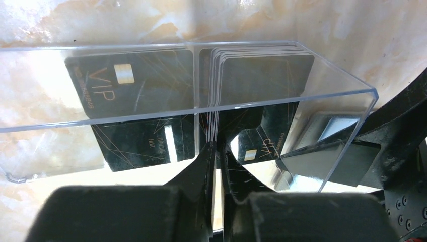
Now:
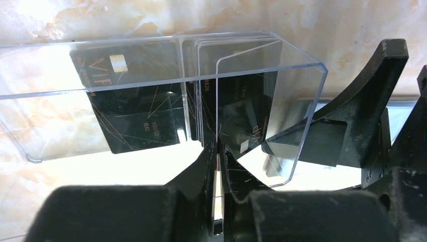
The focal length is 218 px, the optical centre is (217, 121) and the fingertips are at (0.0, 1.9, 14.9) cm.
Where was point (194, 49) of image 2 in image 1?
[214, 60]
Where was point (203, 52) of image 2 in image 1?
[226, 66]
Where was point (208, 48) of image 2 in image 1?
[232, 62]
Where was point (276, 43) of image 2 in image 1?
[307, 58]
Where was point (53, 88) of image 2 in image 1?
[45, 96]
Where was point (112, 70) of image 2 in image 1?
[116, 82]
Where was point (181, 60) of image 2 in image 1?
[196, 71]
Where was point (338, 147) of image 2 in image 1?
[364, 168]
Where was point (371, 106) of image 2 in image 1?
[413, 130]
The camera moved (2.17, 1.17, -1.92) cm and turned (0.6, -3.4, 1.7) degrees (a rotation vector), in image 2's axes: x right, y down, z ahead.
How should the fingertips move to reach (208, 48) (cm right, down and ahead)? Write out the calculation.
Same point in image 1: (232, 62)
Lens distortion: small
Corrected for the turn = (232, 62) rotated by (-0.6, 3.4, -1.7) degrees = (243, 64)
Parallax in x = 243 - 208 = 35 px
Pixels from centre = 243 - 217 = 26 px
Depth = (focal length * move right - pixels from centre * move ahead) / parallax = (218 * 2.17 - 26 * (-1.92)) / 35 = (473.06 - (-49.92)) / 35 = 522.98 / 35 = 14.9 cm
Right of the camera = (x - centre x) * depth / focal length = (208 - 217) * 14.9 / 218 = -0.6 cm
Down from the camera = (y - centre y) * depth / focal length = (48 - 121) * 14.9 / 218 = -5.0 cm
From the fingertips = (right, down, depth) - fingertips = (-0.6, -5.0, 14.9) - (0.0, 1.9, 14.9) = (-0.6, -6.9, 0.0) cm
Between the fingers? no
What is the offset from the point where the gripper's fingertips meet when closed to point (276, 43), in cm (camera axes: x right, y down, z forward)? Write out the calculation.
Same point in image 1: (307, 58)
Lens distortion: small
Corrected for the turn = (307, 58) rotated by (-0.6, 3.4, -1.7) degrees = (320, 56)
Parallax in x = 320 - 276 = 44 px
Pixels from centre = 320 - 217 = 103 px
Depth = (focal length * move right - pixels from centre * move ahead) / parallax = (218 * 2.17 - 103 * (-1.92)) / 44 = (473.06 - (-197.76)) / 44 = 670.82 / 44 = 15.2 cm
Right of the camera = (x - centre x) * depth / focal length = (276 - 217) * 15.2 / 218 = 4.1 cm
Down from the camera = (y - centre y) * depth / focal length = (43 - 121) * 15.2 / 218 = -5.4 cm
From the fingertips = (right, down, depth) - fingertips = (4.1, -5.4, 15.2) - (0.0, 1.9, 14.9) = (4.1, -7.3, 0.3) cm
Between the fingers? no
